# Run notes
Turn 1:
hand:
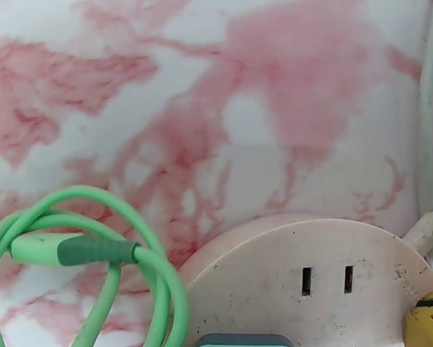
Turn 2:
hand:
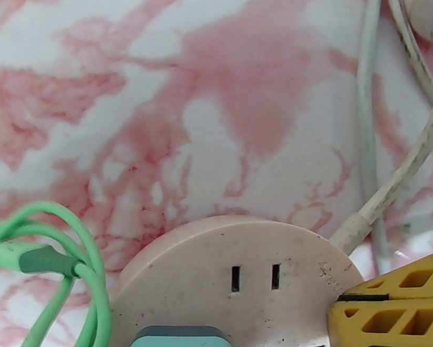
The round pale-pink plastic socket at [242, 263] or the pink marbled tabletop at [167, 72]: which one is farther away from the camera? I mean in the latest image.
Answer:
The pink marbled tabletop
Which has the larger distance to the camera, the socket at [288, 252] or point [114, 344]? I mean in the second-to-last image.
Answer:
Point [114, 344]
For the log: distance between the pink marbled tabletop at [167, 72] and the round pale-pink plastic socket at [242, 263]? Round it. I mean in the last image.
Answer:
Roughly 8 cm
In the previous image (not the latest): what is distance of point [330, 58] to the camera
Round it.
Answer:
Roughly 13 cm
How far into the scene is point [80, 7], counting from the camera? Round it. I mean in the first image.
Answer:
Roughly 12 cm
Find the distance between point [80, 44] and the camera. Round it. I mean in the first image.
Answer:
Roughly 12 cm
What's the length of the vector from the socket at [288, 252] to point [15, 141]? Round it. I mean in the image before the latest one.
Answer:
Roughly 10 cm
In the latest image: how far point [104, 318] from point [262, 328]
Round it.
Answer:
Roughly 5 cm
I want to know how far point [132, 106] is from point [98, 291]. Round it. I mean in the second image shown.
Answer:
Roughly 7 cm
